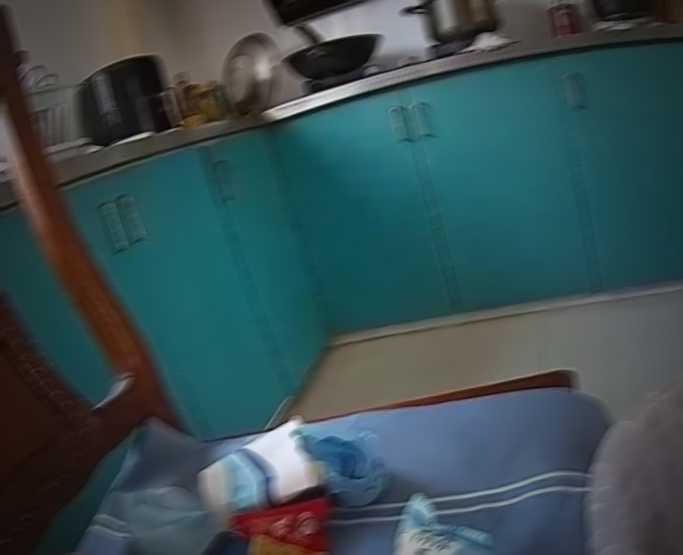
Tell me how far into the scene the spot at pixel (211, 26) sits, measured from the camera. ~2.08 m
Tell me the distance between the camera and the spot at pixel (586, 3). ~1.68 m
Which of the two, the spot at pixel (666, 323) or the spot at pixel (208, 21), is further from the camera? The spot at pixel (208, 21)
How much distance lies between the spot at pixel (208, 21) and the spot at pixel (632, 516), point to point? ~2.30 m
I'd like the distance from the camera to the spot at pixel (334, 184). ~1.67 m
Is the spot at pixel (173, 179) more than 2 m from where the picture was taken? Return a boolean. False
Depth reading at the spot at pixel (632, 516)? ~0.22 m
